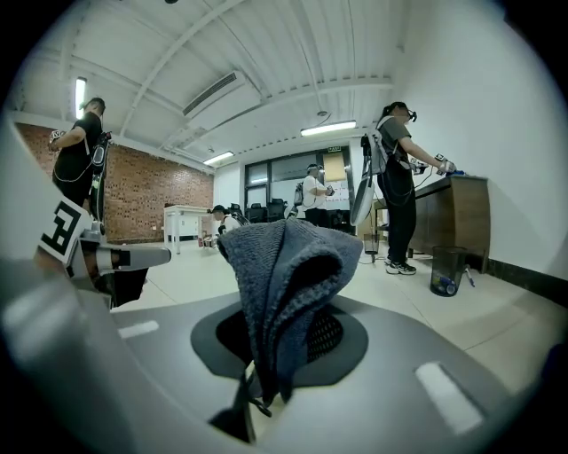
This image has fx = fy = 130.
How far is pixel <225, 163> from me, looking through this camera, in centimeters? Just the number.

442.3

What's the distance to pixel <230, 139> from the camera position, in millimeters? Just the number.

3245

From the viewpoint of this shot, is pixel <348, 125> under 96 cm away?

No

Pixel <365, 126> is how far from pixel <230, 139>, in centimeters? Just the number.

358.1

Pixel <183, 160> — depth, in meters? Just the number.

3.433

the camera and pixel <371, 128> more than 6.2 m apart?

No

